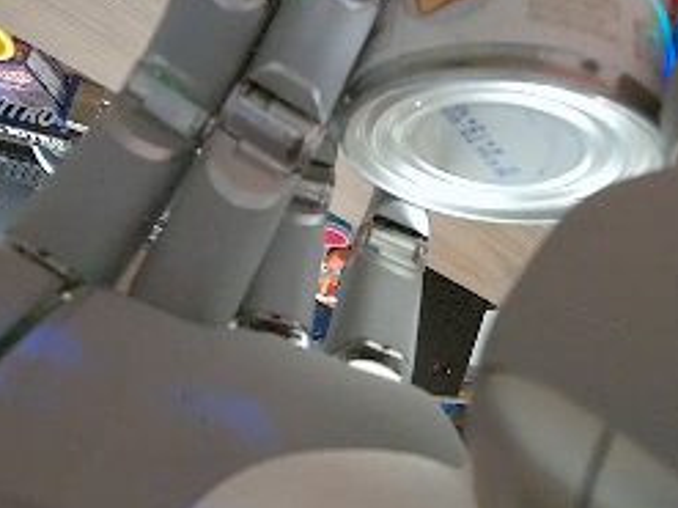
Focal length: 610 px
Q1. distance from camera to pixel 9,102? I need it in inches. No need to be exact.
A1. 29in

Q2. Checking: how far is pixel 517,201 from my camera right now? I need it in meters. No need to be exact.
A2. 0.12m

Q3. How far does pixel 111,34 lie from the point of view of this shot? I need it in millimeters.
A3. 363mm

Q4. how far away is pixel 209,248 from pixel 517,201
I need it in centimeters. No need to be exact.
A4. 6cm

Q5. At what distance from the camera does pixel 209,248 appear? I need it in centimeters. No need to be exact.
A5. 9cm

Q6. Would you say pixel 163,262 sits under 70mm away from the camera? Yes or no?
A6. no

